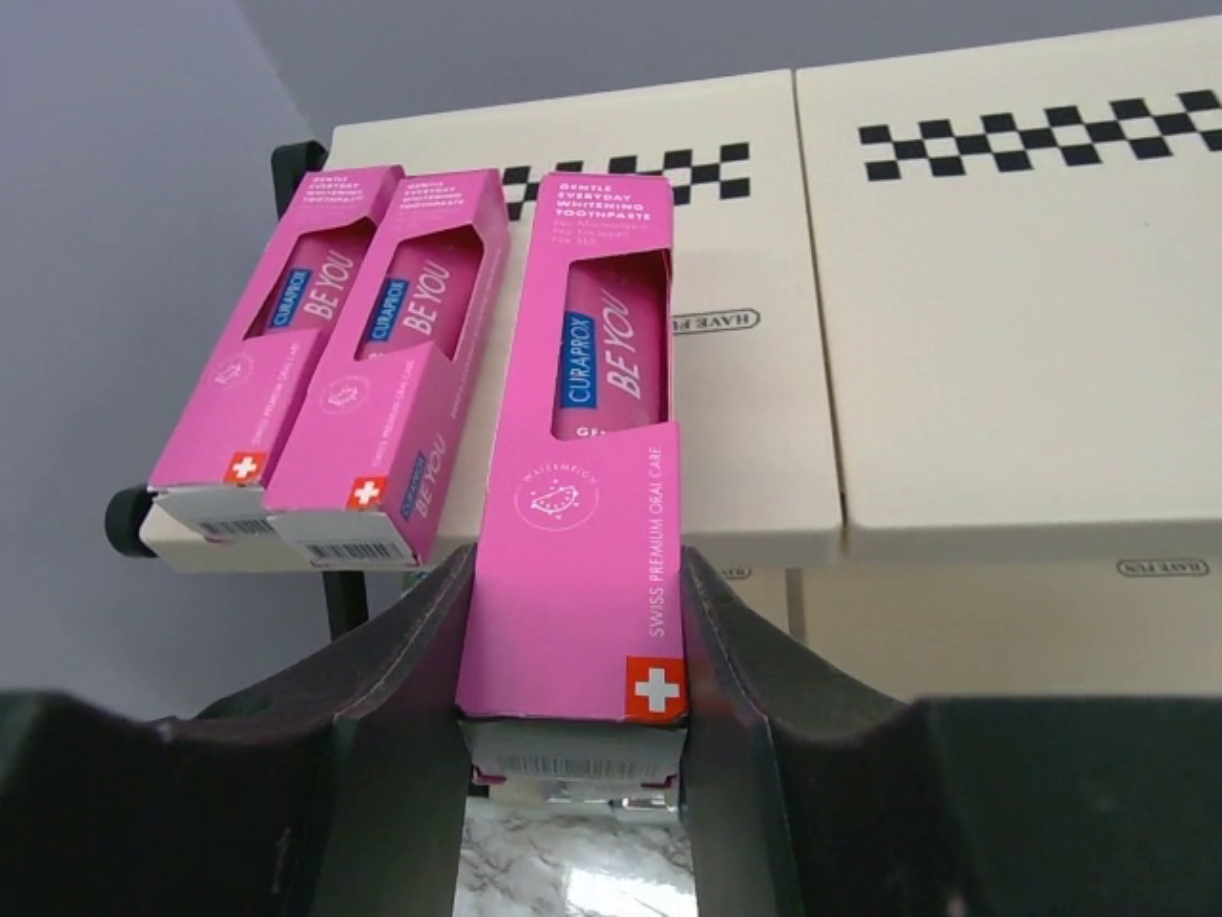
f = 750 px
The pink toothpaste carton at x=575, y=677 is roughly 37 millimetres across.
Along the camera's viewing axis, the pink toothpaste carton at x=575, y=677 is 119 millimetres out.
